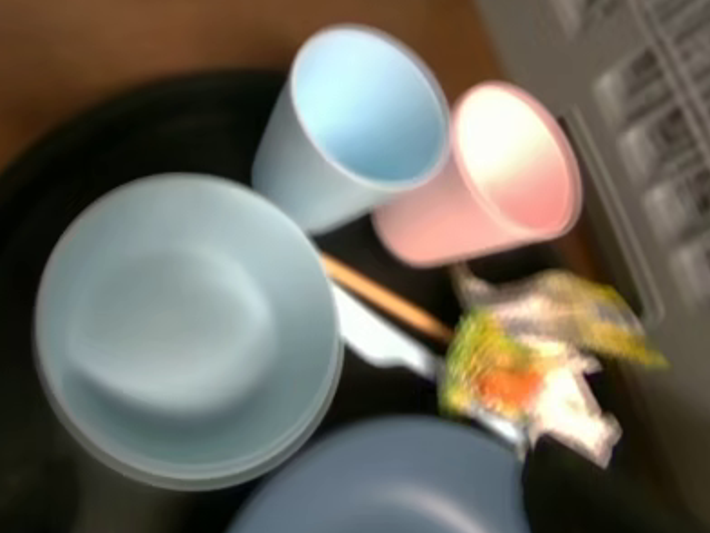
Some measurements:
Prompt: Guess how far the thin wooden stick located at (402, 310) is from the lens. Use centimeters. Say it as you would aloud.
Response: thirty-two centimetres

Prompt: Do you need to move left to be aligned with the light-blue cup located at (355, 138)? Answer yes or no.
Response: no

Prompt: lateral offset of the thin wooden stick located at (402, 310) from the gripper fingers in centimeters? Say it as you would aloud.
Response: right by five centimetres

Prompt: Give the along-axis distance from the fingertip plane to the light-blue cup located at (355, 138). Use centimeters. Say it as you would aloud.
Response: twenty-two centimetres

